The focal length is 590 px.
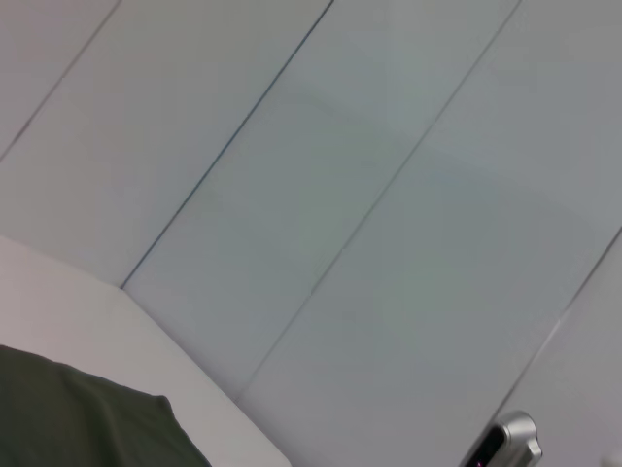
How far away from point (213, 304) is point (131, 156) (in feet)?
1.084

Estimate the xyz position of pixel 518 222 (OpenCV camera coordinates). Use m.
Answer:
(0.352, -0.025, 0.981)

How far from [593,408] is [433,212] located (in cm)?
39.4

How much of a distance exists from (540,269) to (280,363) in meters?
0.471

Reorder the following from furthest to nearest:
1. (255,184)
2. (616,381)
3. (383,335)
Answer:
(255,184)
(383,335)
(616,381)

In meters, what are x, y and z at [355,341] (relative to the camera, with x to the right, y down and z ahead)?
(0.088, 0.180, 1.028)

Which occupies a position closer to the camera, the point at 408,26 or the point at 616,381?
the point at 616,381

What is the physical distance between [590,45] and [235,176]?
2.320ft

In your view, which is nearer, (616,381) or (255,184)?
(616,381)

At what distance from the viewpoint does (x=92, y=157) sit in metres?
1.106

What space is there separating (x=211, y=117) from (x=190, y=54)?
13.5 cm

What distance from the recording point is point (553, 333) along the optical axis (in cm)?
90.3

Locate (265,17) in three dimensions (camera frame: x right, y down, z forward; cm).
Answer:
(-8.0, -45.3, 122.9)

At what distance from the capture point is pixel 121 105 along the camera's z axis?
1.106 metres

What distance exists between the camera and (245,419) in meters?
1.020

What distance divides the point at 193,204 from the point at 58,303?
0.433m

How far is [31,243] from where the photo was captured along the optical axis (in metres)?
1.089

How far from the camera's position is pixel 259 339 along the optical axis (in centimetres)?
110.9

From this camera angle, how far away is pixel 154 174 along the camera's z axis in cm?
120.6

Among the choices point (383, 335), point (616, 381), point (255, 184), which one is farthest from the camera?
point (255, 184)

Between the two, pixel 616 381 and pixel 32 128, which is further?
pixel 32 128

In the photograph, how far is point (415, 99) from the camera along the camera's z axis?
3.740ft

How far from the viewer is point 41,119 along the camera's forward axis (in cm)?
101.9
